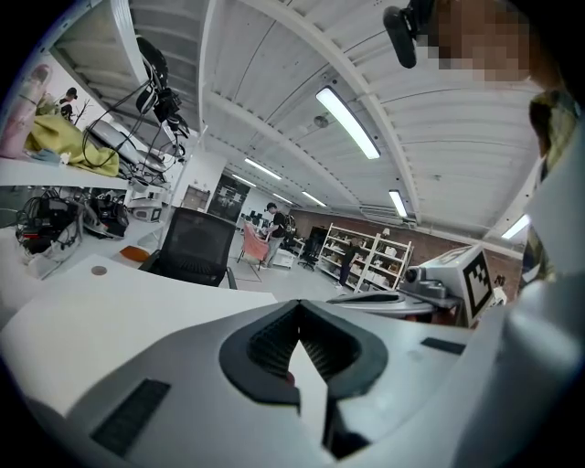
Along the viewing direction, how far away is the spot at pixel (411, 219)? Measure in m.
About 3.16 m.
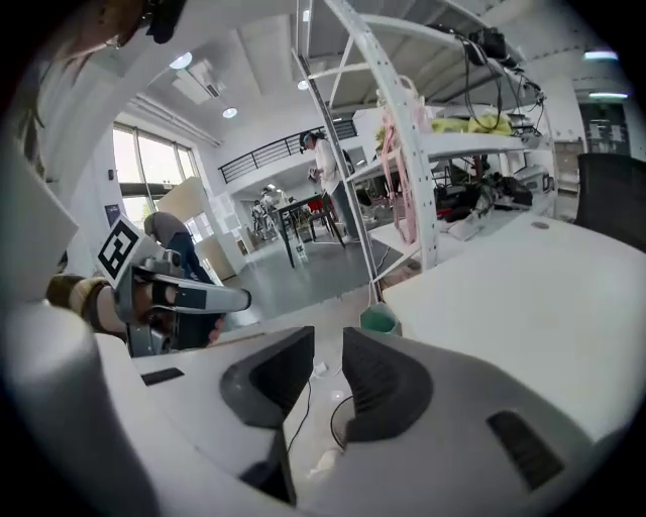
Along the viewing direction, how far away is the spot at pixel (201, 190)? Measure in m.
About 2.24 m.
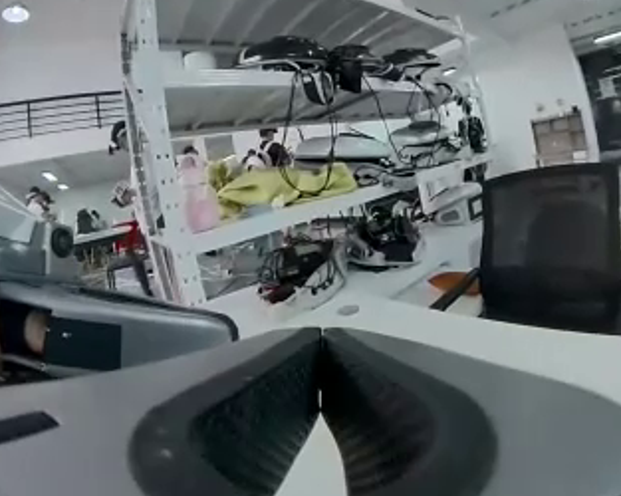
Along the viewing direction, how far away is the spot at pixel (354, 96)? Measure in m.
About 1.18 m.
